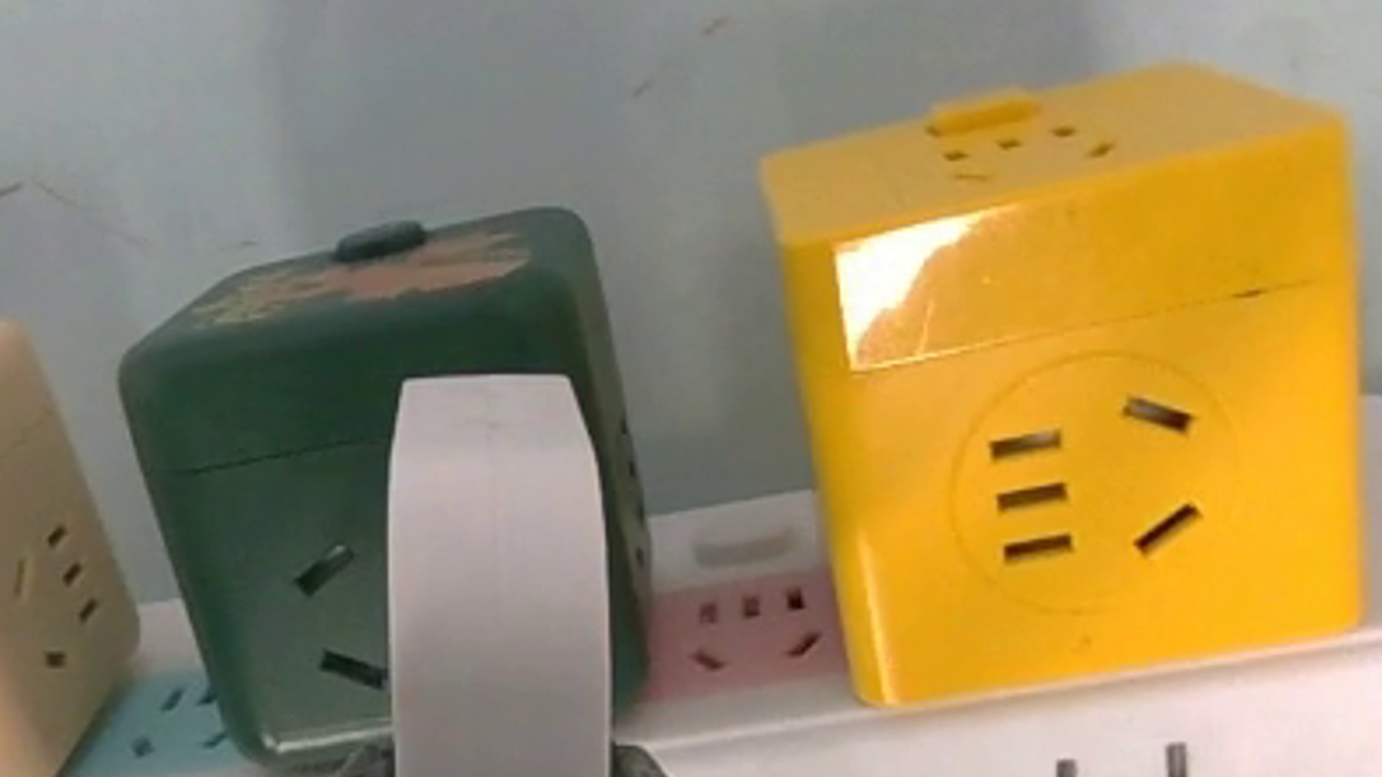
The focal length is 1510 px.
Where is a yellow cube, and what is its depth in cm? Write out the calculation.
Position in the image: (1065, 250)
Endpoints: (810, 423), (1355, 332)
Apparent span = sqrt((1355 - 810)^2 + (423 - 332)^2) = 553 px
Physical span: about 5.8 cm
Depth = focal length * physical span / apparent span = 1510 * 5.8 / 553 = 15.8 cm
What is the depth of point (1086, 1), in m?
0.24
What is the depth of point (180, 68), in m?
0.26
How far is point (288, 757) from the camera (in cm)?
19.7
